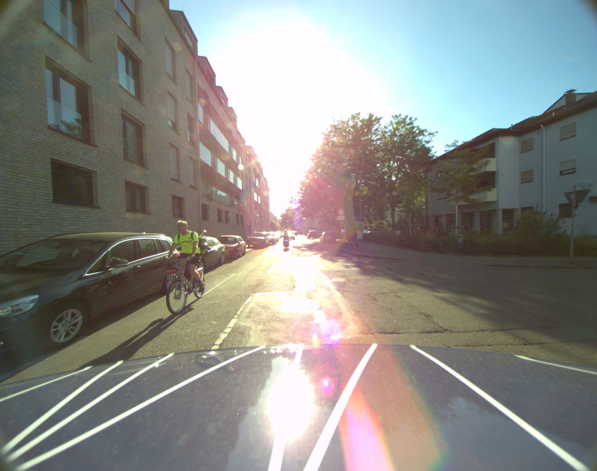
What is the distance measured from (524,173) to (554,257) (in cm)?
1541

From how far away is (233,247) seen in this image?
516 inches

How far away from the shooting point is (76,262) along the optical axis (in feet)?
15.1

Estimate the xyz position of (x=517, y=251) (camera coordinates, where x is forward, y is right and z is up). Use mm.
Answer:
(9848, 10097, -741)

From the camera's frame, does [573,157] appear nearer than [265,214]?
Yes

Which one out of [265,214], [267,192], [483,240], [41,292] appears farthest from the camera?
[267,192]

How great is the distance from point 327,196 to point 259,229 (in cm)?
1615

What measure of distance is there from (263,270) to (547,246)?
506 inches

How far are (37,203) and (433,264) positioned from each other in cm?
1315

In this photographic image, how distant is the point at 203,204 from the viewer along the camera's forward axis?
644 inches

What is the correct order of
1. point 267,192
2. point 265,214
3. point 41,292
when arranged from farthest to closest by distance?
1. point 267,192
2. point 265,214
3. point 41,292

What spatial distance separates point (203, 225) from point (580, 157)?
28.2 m

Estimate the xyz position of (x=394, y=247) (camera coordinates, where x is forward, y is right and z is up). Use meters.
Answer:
(15.09, 6.73, -0.89)

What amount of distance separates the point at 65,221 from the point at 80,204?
1349mm

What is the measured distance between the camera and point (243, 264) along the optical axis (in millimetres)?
11505

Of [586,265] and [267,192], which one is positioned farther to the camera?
[267,192]

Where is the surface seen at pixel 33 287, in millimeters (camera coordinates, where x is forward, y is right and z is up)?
(3019, -3635, -721)

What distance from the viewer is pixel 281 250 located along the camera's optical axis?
18.7m

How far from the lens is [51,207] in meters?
6.19

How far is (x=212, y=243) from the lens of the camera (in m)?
10.2

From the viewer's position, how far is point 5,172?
5.30m

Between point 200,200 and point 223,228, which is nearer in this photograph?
point 200,200

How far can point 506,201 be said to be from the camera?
19509mm
